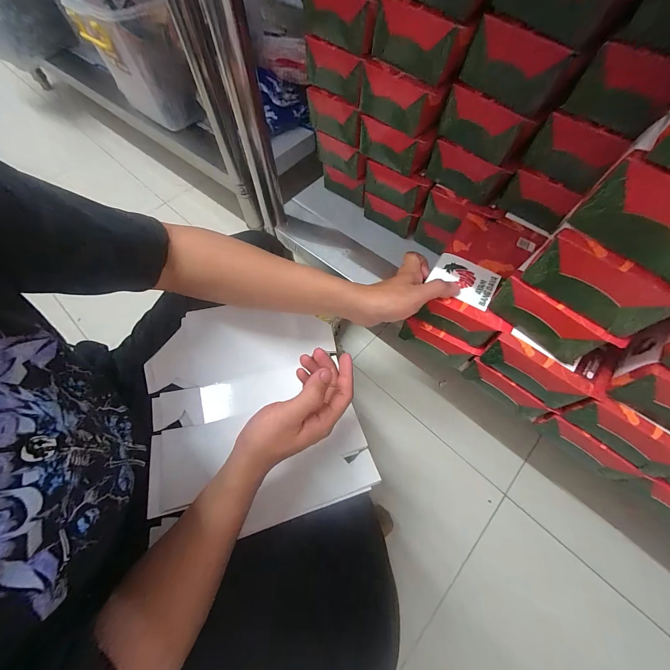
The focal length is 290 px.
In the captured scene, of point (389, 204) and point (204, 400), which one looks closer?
point (204, 400)

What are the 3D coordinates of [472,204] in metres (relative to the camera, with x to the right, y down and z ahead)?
(0.225, -0.213, 0.474)

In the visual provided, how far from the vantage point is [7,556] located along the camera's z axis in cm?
20.1

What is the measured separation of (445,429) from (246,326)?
1.498 feet

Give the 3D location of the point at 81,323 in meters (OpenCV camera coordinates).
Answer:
(-0.652, -0.031, 0.748)

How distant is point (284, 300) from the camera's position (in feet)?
1.293

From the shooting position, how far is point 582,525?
1.811 feet

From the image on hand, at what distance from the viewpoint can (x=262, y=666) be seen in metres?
0.318

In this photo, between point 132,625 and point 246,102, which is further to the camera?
point 246,102

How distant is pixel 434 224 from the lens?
531 millimetres

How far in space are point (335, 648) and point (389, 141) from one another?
68.4 cm

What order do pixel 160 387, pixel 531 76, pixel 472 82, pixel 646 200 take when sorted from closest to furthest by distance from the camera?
1. pixel 646 200
2. pixel 531 76
3. pixel 472 82
4. pixel 160 387

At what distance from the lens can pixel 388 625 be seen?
1.051ft

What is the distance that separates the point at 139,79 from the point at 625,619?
1.471 meters

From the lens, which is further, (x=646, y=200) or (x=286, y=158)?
(x=286, y=158)

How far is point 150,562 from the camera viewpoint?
30.6cm

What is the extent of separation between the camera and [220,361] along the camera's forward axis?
47.6 cm

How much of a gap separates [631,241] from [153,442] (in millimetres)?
602

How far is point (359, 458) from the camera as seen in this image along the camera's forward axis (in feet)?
1.383

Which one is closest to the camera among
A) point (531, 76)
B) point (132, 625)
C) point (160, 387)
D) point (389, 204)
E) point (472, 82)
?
point (132, 625)

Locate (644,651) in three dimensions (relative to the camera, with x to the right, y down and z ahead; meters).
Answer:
(0.492, 0.502, 0.461)

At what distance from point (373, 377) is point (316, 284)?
1.170 ft

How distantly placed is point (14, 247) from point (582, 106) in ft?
2.009
